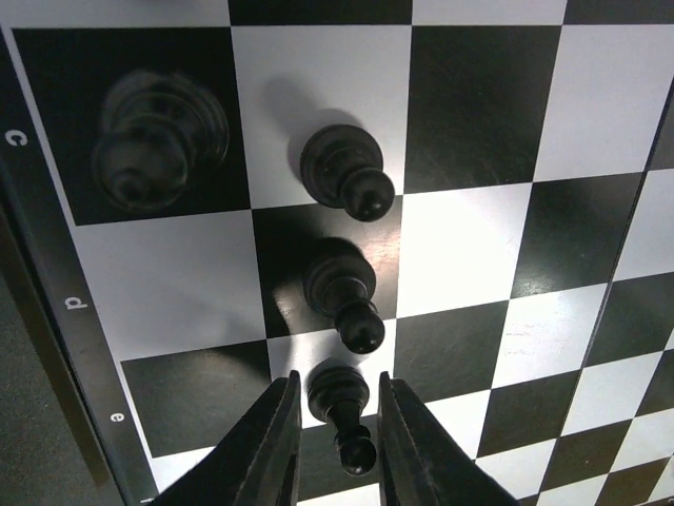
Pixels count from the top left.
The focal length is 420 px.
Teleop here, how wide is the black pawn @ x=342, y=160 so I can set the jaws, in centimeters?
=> Around 1.5 cm.
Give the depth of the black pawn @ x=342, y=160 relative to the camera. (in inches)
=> Around 2.7 in.
